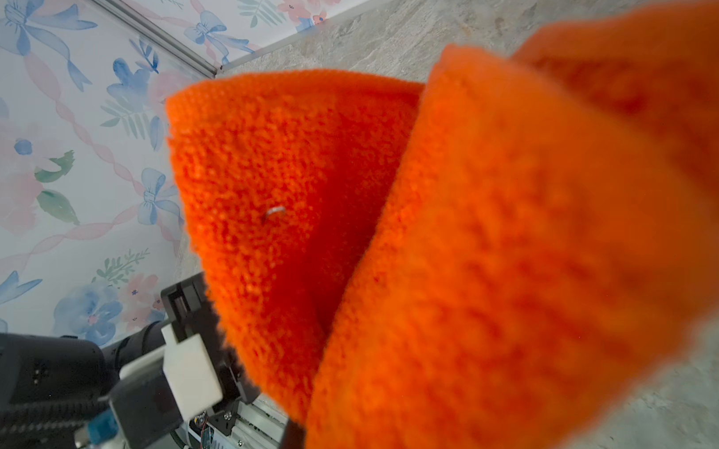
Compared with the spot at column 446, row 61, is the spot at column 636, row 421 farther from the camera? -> yep
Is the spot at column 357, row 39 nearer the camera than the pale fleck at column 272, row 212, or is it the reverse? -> the pale fleck at column 272, row 212
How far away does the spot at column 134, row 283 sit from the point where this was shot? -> about 73.8 cm
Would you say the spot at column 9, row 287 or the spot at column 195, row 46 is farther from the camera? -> the spot at column 195, row 46
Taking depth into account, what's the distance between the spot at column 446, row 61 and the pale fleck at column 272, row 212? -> about 5.1 cm
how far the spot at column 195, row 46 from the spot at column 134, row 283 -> about 62.7 cm
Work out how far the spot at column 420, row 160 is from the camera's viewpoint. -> about 6.4 cm
